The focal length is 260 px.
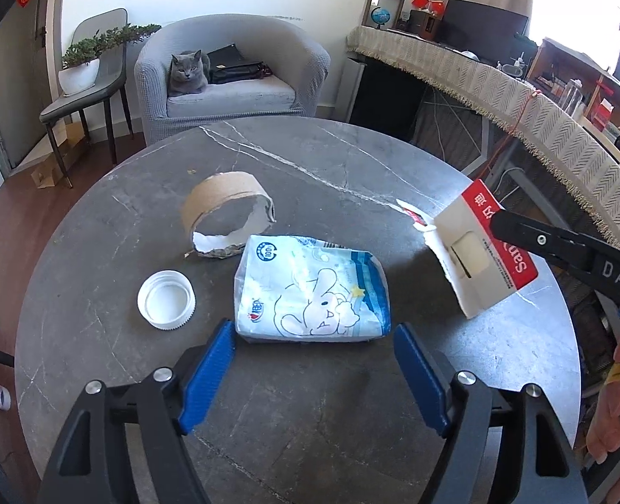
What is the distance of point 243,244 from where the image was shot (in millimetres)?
152

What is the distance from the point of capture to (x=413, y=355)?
0.292 ft

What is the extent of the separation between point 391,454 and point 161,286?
144mm

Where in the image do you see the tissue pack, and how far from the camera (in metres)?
[311, 288], 0.122 metres

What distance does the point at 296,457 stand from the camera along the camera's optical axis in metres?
0.09

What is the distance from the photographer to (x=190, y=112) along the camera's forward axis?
0.74 metres

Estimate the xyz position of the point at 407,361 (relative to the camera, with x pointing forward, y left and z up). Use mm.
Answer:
(95, -40, -45)

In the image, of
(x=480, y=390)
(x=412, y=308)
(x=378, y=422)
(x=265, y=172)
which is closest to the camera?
(x=480, y=390)

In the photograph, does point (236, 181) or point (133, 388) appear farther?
point (236, 181)

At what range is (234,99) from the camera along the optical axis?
0.77m

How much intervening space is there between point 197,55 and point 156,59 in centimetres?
14.2

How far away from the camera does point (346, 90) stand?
4.293 ft

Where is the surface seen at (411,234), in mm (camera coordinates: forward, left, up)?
(191, -78, 14)

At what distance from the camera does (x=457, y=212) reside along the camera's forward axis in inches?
6.11

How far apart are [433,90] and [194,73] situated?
4.364 feet

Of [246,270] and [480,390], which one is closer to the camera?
[480,390]

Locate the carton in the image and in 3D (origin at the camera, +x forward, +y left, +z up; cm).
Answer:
(481, 250), at (14.0, -10.9, 0.1)

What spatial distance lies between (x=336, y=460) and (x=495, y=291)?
13.1 centimetres

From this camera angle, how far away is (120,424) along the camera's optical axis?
0.179ft
